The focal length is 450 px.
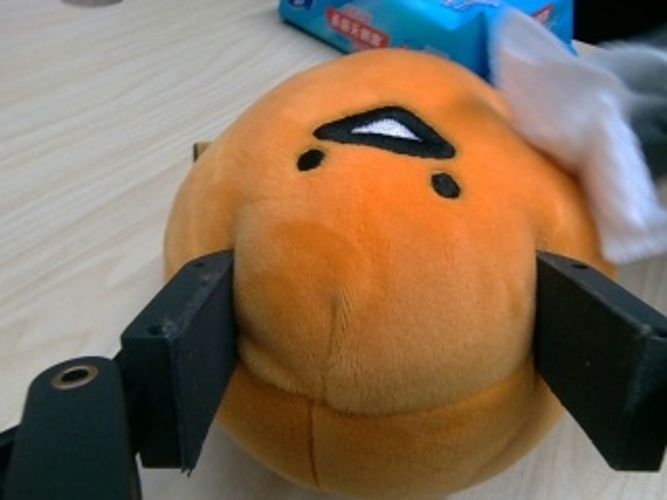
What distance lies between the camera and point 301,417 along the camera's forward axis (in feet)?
0.269

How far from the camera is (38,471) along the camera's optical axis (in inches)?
1.83

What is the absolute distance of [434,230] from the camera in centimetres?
8.0

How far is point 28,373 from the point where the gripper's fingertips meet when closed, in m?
0.123

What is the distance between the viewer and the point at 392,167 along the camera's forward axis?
0.086 meters

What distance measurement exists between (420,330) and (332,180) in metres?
0.032

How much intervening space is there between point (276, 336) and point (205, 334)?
13 mm

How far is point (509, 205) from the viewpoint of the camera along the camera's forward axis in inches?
3.38

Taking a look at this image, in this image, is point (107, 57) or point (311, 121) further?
point (107, 57)

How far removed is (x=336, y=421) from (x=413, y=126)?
0.198 ft

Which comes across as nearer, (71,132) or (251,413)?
(251,413)

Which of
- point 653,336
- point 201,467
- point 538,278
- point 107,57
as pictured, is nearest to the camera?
point 653,336

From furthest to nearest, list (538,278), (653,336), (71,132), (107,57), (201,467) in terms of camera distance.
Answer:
1. (107,57)
2. (71,132)
3. (201,467)
4. (538,278)
5. (653,336)

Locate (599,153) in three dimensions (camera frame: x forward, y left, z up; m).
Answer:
(0.097, -0.058, 0.021)

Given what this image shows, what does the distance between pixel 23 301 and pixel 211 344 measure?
132mm

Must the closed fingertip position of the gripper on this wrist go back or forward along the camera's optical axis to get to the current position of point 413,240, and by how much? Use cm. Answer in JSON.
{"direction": "back", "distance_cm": 3.3}

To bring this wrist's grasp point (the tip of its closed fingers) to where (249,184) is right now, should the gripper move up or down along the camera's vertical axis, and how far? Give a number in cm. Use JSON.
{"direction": "up", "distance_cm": 2.0}

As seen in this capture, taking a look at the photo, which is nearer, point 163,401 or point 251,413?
point 163,401

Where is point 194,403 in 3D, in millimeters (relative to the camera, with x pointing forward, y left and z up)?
(69, 21, -23)

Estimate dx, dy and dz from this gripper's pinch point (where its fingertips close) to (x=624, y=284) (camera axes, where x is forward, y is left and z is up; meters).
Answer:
(0.086, -0.117, -0.009)

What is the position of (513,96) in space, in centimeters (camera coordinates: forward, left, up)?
(9.3, -3.8, 3.2)

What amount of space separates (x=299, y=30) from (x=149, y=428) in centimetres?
35.7

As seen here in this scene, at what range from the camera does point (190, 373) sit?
6.8 cm

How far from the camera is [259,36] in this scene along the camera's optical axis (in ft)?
1.136

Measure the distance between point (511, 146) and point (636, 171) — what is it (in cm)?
2.8

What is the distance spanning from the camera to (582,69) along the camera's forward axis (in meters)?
0.097

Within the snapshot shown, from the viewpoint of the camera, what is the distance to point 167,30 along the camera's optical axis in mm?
340
